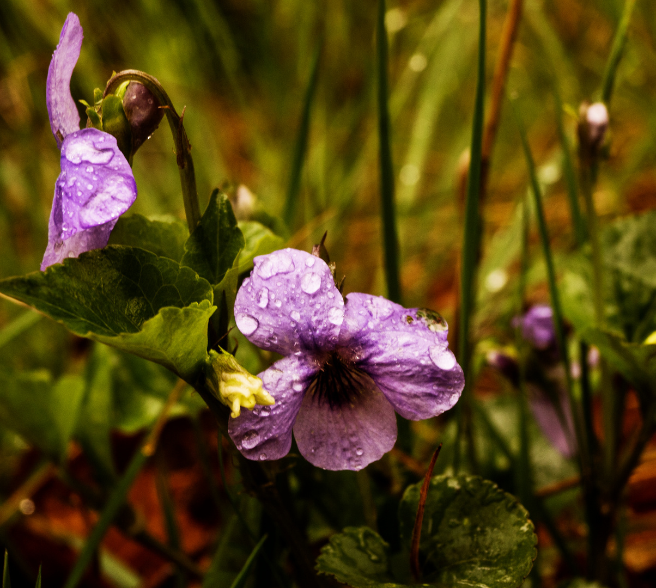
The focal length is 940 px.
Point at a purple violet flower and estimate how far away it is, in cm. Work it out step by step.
Location: (82, 164)
Edges: (68, 14), (87, 250)
Size in pixels = sqrt((87 - 68)**2 + (250 - 14)**2) = 237 px
True size ~ 2.1 cm
Distance = focal length * true size / size in pixels = 940 * 2.1 / 237 = 8.3 cm
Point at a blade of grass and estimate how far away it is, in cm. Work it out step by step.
Location: (301, 143)
Edges: (289, 230), (319, 41)
Size in pixels = sqrt((319 - 289)**2 + (230 - 41)**2) = 191 px
True size ~ 3.0 cm
Distance = focal length * true size / size in pixels = 940 * 3.0 / 191 = 14.8 cm
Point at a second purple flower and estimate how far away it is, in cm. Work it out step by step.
Location: (336, 365)
Edges: (236, 302), (425, 418)
Size in pixels = sqrt((425 - 236)**2 + (418 - 302)**2) = 222 px
True size ~ 2.0 cm
Distance = focal length * true size / size in pixels = 940 * 2.0 / 222 = 8.5 cm
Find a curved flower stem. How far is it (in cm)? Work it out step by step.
Location: (176, 134)
Edges: (135, 69), (200, 219)
Size in pixels = sqrt((200 - 135)**2 + (219 - 69)**2) = 163 px
True size ~ 1.5 cm
Distance = focal length * true size / size in pixels = 940 * 1.5 / 163 = 8.7 cm
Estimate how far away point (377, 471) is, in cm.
12.0
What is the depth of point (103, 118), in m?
0.087
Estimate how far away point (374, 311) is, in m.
0.086
